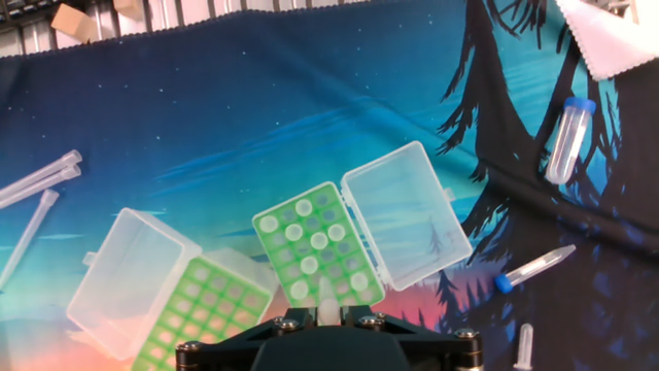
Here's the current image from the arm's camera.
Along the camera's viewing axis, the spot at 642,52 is 55.4 cm out.
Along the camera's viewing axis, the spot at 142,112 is 57.7 cm out.
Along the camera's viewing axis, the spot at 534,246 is 57.6 cm out.
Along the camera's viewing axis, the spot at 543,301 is 57.6 cm out.
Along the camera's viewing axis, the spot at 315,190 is 44.2 cm out.
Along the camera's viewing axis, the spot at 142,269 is 57.2 cm out.
